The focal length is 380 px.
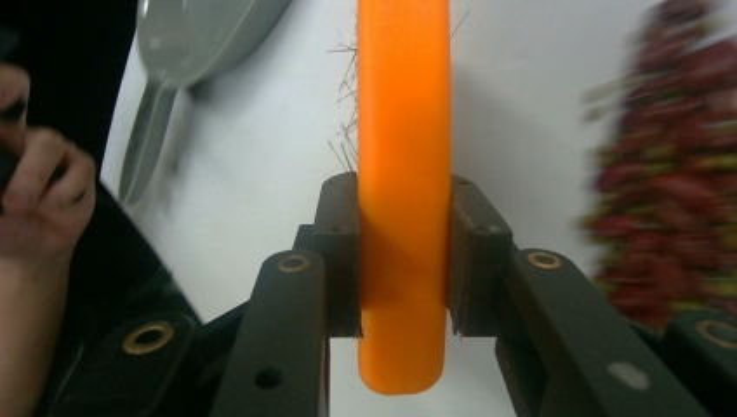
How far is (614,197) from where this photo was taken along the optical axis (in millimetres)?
132

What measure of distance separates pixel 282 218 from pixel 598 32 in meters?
0.19

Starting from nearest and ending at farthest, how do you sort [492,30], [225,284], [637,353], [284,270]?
[637,353], [284,270], [492,30], [225,284]

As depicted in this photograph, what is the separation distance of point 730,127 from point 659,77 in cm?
2.6

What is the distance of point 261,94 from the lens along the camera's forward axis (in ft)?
0.85

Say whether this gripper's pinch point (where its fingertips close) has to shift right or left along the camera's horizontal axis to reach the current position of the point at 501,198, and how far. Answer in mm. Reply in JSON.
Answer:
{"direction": "right", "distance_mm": 46}

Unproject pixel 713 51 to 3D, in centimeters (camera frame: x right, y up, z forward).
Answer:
(10.8, 4.9, 11.7)

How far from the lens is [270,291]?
6.4cm

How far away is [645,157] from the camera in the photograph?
12.6cm

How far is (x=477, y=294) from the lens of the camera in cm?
7.8

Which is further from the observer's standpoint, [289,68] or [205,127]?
[205,127]

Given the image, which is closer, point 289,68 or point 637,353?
point 637,353

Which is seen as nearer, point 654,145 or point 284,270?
point 284,270

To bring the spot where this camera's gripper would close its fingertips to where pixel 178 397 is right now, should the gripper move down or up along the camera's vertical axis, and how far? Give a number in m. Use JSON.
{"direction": "down", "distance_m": 0.019}

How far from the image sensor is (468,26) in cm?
16.9

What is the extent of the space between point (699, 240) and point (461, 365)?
9.7cm

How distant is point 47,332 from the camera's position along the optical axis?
0.36 m

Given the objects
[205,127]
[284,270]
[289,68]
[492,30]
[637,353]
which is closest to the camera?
[637,353]

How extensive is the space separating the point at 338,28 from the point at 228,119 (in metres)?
0.11

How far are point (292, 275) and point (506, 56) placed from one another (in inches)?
5.42

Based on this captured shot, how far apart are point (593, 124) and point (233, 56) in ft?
0.71

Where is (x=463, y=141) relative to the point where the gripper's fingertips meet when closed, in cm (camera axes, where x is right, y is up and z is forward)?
(3.3, 3.6, 5.5)

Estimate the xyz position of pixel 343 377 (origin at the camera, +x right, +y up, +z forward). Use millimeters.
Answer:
(-13, -91, 203)

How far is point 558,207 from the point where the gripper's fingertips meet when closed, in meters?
0.07

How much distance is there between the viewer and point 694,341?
0.176 feet

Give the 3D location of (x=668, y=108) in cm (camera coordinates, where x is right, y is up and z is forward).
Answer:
(9.9, 3.3, 12.3)

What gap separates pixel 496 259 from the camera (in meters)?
0.07
